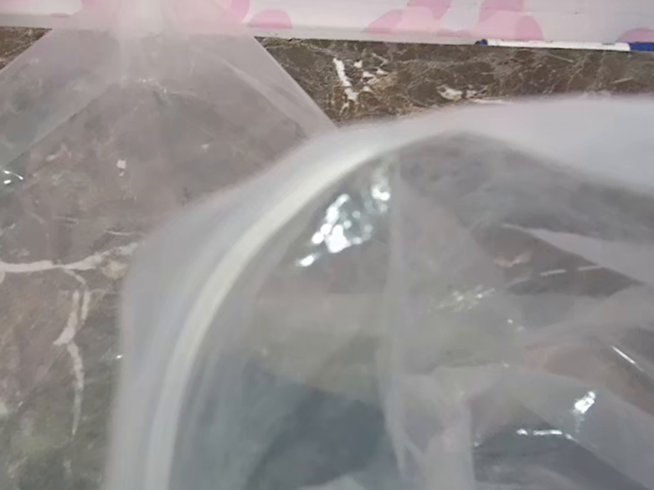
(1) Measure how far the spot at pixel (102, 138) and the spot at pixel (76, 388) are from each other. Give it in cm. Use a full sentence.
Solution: The spot at pixel (102, 138) and the spot at pixel (76, 388) are 14.7 cm apart.
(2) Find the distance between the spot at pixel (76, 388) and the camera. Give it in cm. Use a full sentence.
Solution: From where the picture was taken, the spot at pixel (76, 388) is about 24.2 cm away.
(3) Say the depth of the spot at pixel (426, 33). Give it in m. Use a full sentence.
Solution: In camera coordinates, the spot at pixel (426, 33) has a depth of 0.464 m.
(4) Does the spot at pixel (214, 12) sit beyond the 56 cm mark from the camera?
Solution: No
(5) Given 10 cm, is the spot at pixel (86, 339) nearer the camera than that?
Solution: No
